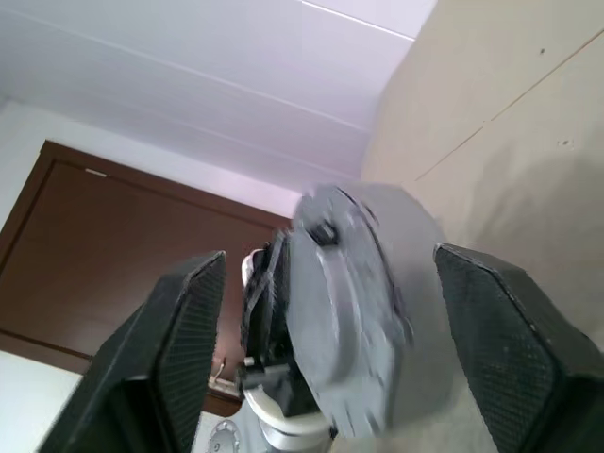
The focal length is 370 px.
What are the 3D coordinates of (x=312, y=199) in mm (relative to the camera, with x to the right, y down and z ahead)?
(6, -11, 150)

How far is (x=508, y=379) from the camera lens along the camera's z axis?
70mm

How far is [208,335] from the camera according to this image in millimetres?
87

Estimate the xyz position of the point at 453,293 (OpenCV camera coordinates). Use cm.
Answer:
(4.0, 1.7, 9.4)

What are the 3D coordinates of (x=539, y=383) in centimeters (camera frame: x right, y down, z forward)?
(4.0, 2.6, 6.1)

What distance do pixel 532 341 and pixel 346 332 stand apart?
49 mm

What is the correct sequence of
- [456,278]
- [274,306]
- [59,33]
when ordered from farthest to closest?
1. [59,33]
2. [274,306]
3. [456,278]

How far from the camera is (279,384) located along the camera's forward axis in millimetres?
179

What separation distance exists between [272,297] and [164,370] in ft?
0.301

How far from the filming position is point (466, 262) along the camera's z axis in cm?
8.6

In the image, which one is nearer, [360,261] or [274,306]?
[360,261]

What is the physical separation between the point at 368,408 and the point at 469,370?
3.1cm

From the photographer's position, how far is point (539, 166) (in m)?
0.229

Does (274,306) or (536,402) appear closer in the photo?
(536,402)

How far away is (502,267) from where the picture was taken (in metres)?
0.077

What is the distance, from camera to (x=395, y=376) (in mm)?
92

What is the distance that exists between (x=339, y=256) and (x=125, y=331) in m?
0.066

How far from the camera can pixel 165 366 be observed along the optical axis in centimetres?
6.2

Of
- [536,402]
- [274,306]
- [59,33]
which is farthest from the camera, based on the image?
[59,33]

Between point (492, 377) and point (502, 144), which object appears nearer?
point (492, 377)

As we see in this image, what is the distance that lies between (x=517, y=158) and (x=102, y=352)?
0.907 feet

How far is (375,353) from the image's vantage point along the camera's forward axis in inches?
3.78

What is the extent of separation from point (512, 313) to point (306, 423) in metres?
0.171
